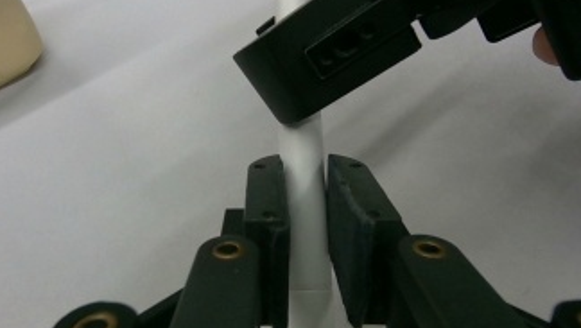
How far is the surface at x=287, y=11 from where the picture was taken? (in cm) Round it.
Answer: The camera is 12 centimetres from the surface at x=287, y=11.
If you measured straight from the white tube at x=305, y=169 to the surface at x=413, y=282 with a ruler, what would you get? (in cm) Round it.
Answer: 4 centimetres or so.
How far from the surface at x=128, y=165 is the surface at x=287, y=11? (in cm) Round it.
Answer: It's about 11 centimetres.
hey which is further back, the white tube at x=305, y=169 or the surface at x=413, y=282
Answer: The white tube at x=305, y=169 is further away.
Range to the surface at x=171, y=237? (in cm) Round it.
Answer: The surface at x=171, y=237 sits about 16 centimetres away.
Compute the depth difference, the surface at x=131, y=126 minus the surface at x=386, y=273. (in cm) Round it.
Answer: by 12 centimetres
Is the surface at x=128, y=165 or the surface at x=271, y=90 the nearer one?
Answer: The closer one is the surface at x=271, y=90.
